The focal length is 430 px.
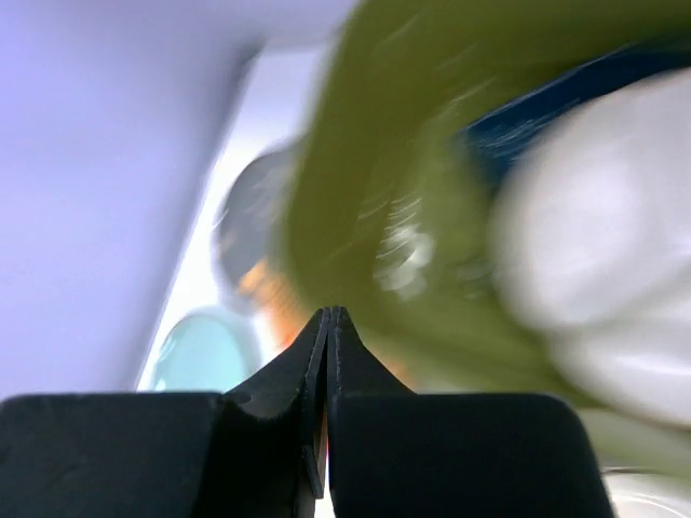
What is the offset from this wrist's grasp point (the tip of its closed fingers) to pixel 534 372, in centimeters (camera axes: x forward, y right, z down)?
(12.9, 12.8, 5.4)

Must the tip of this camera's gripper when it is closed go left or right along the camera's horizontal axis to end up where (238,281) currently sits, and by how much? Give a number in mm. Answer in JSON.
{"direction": "left", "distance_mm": 143}

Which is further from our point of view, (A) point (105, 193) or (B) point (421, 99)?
(A) point (105, 193)

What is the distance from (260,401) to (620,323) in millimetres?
248

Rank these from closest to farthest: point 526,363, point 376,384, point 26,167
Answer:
1. point 376,384
2. point 526,363
3. point 26,167

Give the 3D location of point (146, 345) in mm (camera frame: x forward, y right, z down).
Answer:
(709, -336, 140)

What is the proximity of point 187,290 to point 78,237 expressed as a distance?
0.164 metres

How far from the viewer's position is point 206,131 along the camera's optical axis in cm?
69.5

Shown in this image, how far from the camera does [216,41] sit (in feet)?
2.188

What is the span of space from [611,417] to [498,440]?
0.837 feet

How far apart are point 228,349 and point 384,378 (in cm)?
51.1

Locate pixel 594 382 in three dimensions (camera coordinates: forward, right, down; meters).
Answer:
(0.255, 0.149, 0.073)

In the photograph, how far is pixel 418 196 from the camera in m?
0.409

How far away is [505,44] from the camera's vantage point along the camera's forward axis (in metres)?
0.344

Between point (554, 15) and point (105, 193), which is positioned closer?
point (554, 15)

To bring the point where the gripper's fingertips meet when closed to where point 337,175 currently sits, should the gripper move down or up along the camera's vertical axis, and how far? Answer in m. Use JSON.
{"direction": "up", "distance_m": 0.089}

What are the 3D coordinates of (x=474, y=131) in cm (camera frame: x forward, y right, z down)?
(36.8, 11.0, -11.3)

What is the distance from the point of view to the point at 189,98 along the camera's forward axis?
0.659 m

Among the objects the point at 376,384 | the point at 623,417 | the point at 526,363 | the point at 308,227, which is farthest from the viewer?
the point at 308,227

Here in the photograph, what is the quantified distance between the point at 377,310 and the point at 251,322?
0.257 meters

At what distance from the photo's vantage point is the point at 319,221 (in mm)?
335

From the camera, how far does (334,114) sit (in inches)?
12.97

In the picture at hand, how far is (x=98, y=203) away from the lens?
0.600m

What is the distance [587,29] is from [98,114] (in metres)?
0.577

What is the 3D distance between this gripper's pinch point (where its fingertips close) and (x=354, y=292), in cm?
19.4

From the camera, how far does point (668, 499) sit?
271 mm

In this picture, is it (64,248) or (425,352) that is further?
(64,248)
